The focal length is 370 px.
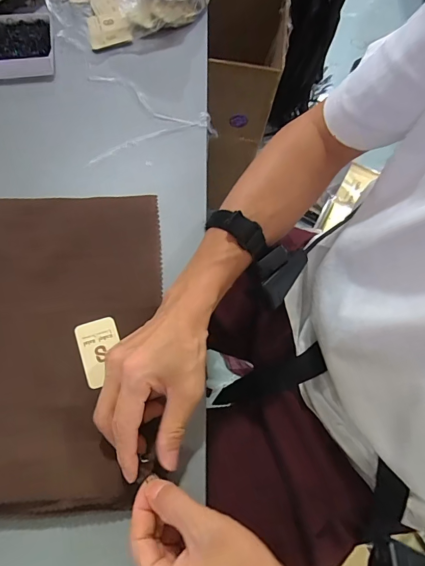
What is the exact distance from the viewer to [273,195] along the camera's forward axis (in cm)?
36.5

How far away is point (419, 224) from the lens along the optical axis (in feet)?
0.902

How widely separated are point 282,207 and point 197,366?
17.1 cm

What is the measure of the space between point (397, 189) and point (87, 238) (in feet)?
1.003

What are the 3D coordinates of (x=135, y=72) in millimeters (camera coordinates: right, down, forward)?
(-117, -310, 531)

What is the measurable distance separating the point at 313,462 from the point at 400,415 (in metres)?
0.120

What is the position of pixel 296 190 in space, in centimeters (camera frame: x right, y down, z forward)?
(7.7, -9.0, 37.6)

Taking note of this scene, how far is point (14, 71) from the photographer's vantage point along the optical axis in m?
0.493

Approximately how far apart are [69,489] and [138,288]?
0.628 feet

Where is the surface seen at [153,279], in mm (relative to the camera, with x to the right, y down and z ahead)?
(-66, -4, 393)

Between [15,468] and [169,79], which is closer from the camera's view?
[15,468]

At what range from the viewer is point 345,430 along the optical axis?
0.446m

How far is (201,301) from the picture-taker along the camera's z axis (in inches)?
13.31

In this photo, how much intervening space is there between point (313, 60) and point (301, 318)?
41.85 inches

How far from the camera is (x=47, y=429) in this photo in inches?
12.57

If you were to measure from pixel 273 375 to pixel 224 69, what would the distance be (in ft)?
2.286

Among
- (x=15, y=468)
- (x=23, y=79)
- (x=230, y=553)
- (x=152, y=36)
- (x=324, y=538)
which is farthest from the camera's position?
(x=152, y=36)

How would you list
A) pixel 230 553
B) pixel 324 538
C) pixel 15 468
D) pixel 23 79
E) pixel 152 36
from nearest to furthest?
pixel 230 553, pixel 15 468, pixel 324 538, pixel 23 79, pixel 152 36

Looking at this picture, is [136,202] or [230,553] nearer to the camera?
[230,553]

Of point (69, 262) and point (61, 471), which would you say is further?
point (69, 262)

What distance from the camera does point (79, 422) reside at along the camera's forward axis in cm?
32.7

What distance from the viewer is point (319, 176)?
38.8 centimetres

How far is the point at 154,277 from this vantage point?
0.395 metres
